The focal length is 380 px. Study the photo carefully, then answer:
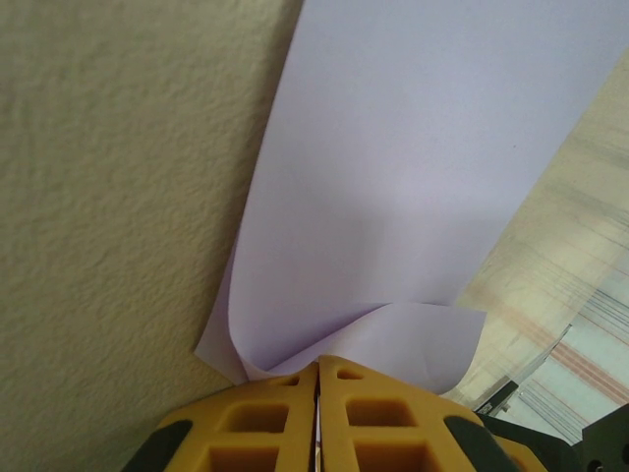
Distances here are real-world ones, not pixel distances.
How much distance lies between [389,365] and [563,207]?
0.110 meters

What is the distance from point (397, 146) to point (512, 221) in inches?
3.24

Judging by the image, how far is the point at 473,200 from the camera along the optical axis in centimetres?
10.4

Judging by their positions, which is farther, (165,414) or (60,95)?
(165,414)

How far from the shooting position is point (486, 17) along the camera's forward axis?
6.6 centimetres

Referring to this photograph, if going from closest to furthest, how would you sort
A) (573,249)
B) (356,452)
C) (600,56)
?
1. (356,452)
2. (600,56)
3. (573,249)

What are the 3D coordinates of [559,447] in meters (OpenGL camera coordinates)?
(0.073, -0.062, -0.111)

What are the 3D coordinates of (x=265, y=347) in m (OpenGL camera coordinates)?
(-0.009, -0.022, -0.075)

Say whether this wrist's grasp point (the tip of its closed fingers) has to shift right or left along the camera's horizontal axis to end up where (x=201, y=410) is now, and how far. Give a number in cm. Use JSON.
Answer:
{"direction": "left", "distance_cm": 2.0}

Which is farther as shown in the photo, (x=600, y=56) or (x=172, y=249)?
(x=600, y=56)

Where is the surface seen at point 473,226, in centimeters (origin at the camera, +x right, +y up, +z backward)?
(4.8, 0.2, -11.3)

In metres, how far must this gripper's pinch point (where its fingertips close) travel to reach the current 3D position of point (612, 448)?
0.101

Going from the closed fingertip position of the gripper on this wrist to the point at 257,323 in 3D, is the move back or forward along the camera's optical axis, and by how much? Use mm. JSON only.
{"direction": "back", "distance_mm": 25}

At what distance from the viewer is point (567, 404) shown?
62.0cm

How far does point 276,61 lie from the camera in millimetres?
44

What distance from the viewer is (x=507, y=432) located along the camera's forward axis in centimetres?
11.5

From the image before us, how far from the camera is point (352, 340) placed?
96 mm

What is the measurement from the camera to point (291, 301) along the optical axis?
0.072 m

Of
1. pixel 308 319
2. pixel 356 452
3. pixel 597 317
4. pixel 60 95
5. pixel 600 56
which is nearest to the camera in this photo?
pixel 60 95

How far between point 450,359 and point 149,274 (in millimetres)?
119

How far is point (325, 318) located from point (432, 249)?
38 millimetres

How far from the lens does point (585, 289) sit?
0.424m

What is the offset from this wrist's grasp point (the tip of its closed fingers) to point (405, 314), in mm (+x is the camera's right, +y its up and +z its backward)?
(26, 11, -16)

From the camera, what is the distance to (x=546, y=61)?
0.089 metres

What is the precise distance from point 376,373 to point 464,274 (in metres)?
0.064

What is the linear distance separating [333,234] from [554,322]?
43.0cm

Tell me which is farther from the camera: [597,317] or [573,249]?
[597,317]
